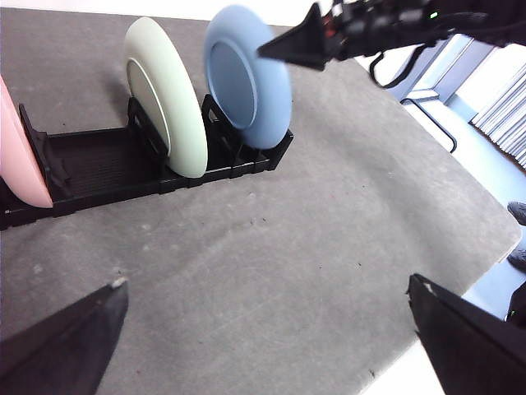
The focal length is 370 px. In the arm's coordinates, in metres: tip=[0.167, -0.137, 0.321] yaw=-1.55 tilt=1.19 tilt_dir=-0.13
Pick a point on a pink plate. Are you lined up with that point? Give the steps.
Pink plate: at (20, 173)
Spot straight below the gripper: below the picture
Error right in the picture ≈ -0.164 m
Error up in the picture ≈ 0.178 m
Picture right, in the arm's axes = (cos(yaw), sin(yaw)) = (cos(-1.55), sin(-1.55)) = (0.021, -1.000)
Picture up, in the arm's axes = (-sin(yaw), cos(yaw)) = (1.000, 0.021)
Move = error right * picture right + error up * picture up = -0.164 * (0.021, -1.000) + 0.178 * (1.000, 0.021) = (0.175, 0.168) m
Goal = tip + move = (0.167, -0.137) + (0.175, 0.168) = (0.342, 0.031) m
Distance to move = sqrt(0.175^2 + 0.168^2) = 0.243 m
Lined up (within 0.02 m)? 0.243 >= 0.02, so no
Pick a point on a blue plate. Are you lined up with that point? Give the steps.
Blue plate: at (249, 85)
Spot straight below the gripper: below the picture
Error right in the picture ≈ 0.016 m
Error up in the picture ≈ 0.356 m
Picture right, in the arm's axes = (cos(yaw), sin(yaw)) = (cos(-1.55), sin(-1.55)) = (0.021, -1.000)
Picture up, in the arm's axes = (-sin(yaw), cos(yaw)) = (1.000, 0.021)
Move = error right * picture right + error up * picture up = 0.016 * (0.021, -1.000) + 0.356 * (1.000, 0.021) = (0.356, -0.009) m
Goal = tip + move = (0.167, -0.137) + (0.356, -0.009) = (0.523, -0.146) m
Distance to move = sqrt(0.356^2 + (-0.009)^2) = 0.356 m
Lined up (within 0.02 m)? 0.356 >= 0.02, so no
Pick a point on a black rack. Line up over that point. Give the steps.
Black rack: at (92, 168)
Spot straight below the gripper: below the picture
Error right in the picture ≈ -0.145 m
Error up in the picture ≈ 0.312 m
Picture right, in the arm's axes = (cos(yaw), sin(yaw)) = (cos(-1.55), sin(-1.55)) = (0.021, -1.000)
Picture up, in the arm's axes = (-sin(yaw), cos(yaw)) = (1.000, 0.021)
Move = error right * picture right + error up * picture up = -0.145 * (0.021, -1.000) + 0.312 * (1.000, 0.021) = (0.309, 0.152) m
Goal = tip + move = (0.167, -0.137) + (0.309, 0.152) = (0.476, 0.015) m
Distance to move = sqrt(0.309^2 + 0.152^2) = 0.344 m
Already lined up (within 0.02 m)? 0.344 >= 0.02, so no
